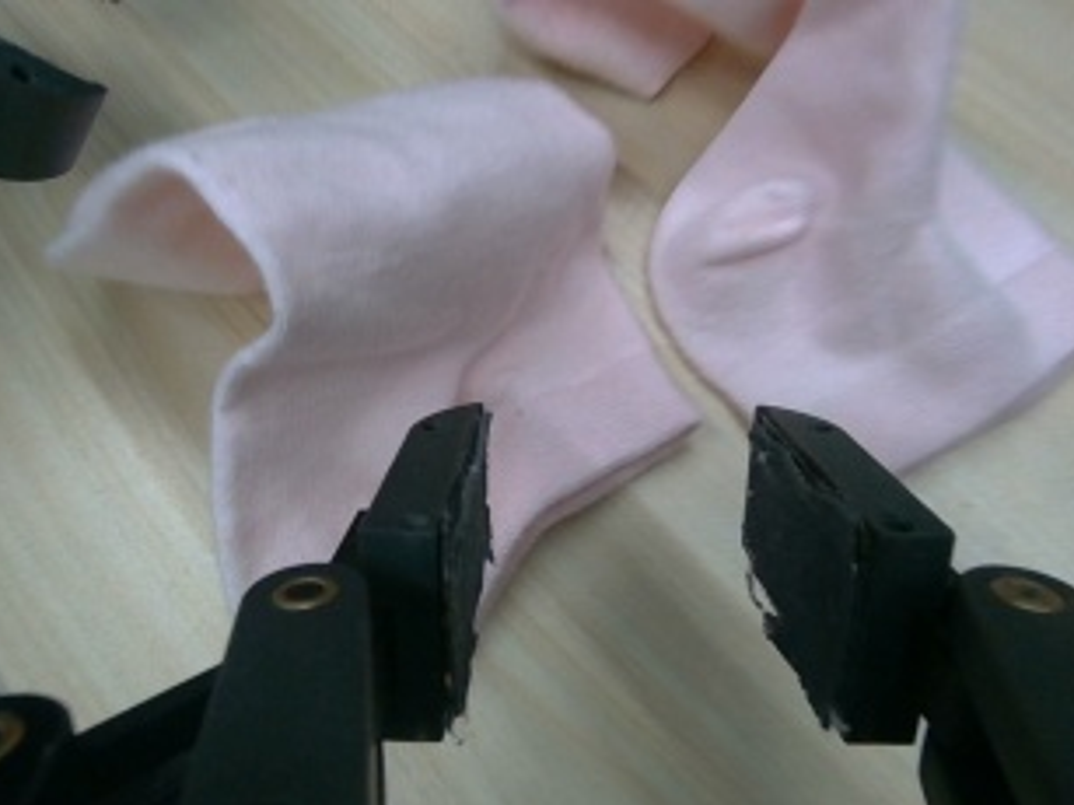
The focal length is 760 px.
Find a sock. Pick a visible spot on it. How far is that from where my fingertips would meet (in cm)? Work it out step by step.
Where the fingertips would meet: pixel (611, 464), depth ≈ 11.2 cm
Sock: pixel (837, 316), depth ≈ 13.9 cm
Ahead = object depth − fingertip depth = 13.9 − 11.2 = 2.7 cm
Right of the fingertips ≈ 4.4 cm
Down from the fingertips ≈ -2.5 cm
Distance = √(ahead² + right² + down²) = √(2.7² + 4.4² + (-2.5)²) = 5.7 cm
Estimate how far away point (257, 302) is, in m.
0.159
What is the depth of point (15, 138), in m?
0.121
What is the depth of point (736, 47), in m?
0.167
